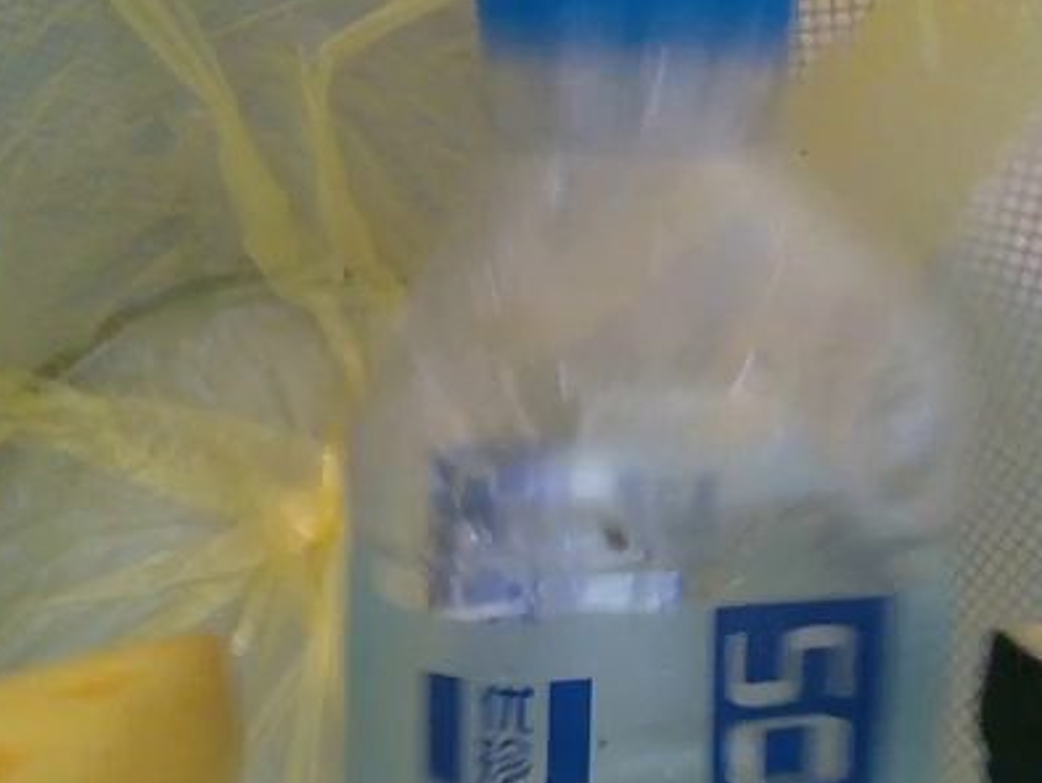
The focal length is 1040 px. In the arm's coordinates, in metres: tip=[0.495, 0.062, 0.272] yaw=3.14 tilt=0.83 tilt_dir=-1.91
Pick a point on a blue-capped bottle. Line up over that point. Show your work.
Blue-capped bottle: pixel (654, 480)
Spot straight below the gripper: (341, 653)
Error right in the picture: about 0.003 m
Error up in the picture: about 0.018 m
Picture right, in the arm's axes = (cos(yaw), sin(yaw)) = (cos(3.14), sin(3.14)) = (-1.000, 0.002)
Picture up, in the arm's axes = (-sin(yaw), cos(yaw)) = (-0.002, -1.000)
Move = error right * picture right + error up * picture up = 0.003 * (-1.000, 0.002) + 0.018 * (-0.002, -1.000) = (-0.003, -0.018) m
Target = tip + move = (0.495, 0.062) + (-0.003, -0.018) = (0.492, 0.044) m
Length of the move = sqrt((-0.003)^2 + (-0.018)^2) = 0.018 m
Lined up before moving (within 0.02 m)? 0.018 < 0.02, so yes
